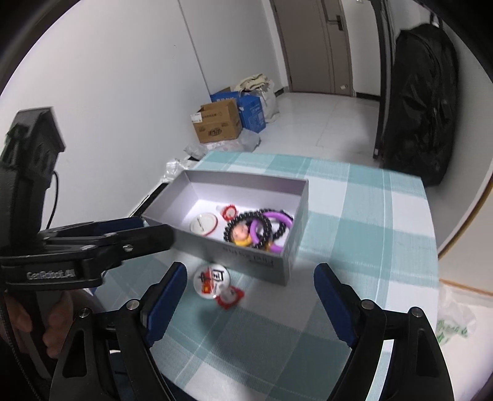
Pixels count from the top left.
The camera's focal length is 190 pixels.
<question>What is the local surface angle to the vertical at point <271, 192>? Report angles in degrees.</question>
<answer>5</answer>
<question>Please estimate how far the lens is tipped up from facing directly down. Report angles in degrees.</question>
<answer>48</answer>
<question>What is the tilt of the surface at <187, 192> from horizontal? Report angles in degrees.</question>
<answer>90</answer>
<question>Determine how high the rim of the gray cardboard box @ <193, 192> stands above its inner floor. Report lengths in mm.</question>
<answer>59</answer>
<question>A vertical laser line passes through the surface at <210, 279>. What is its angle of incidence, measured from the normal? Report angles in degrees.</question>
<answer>6</answer>
